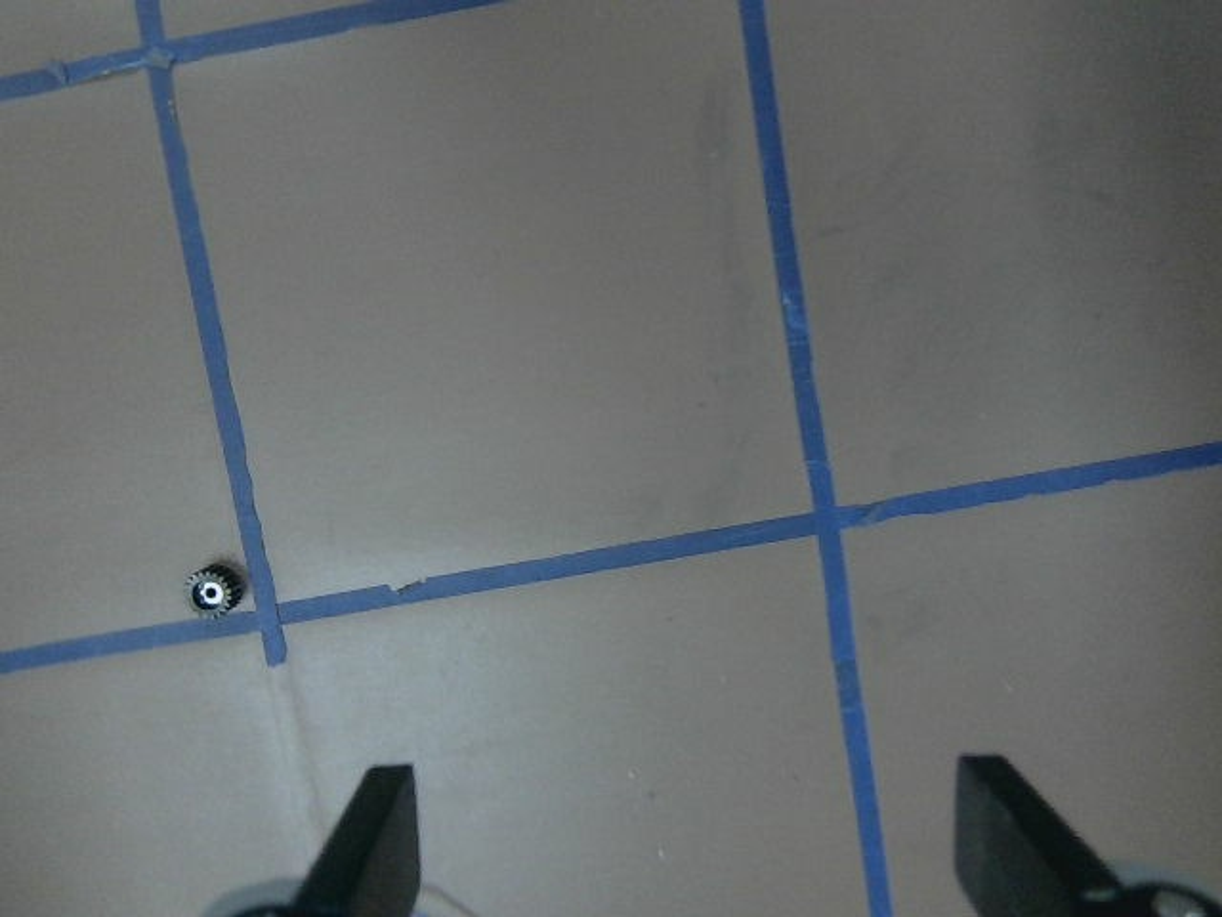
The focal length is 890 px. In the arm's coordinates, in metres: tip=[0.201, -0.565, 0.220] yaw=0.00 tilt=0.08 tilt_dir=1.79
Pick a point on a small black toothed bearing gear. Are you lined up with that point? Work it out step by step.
Small black toothed bearing gear: at (214, 587)
Spot straight below the gripper: (653, 572)
Gap right in the image ≈ -0.189 m
Gap up in the image ≈ -0.001 m
Image right, in the arm's axes = (cos(yaw), sin(yaw)) = (cos(0.00), sin(0.00)) = (1.000, 0.000)
Image up, in the arm's axes = (-sin(yaw), cos(yaw)) = (0.000, 1.000)
Move = gap right × image right + gap up × image up = -0.189 × (1.000, 0.000) + (-0.001) × (0.000, 1.000) = (-0.189, -0.001) m
New position = tip + move = (0.201, -0.565) + (-0.189, -0.001) = (0.012, -0.566) m
Length of the move = √((-0.189)² + (-0.001)²) = 0.189 m
Lined up (within 0.02 m)? 0.189 ≥ 0.02, so no
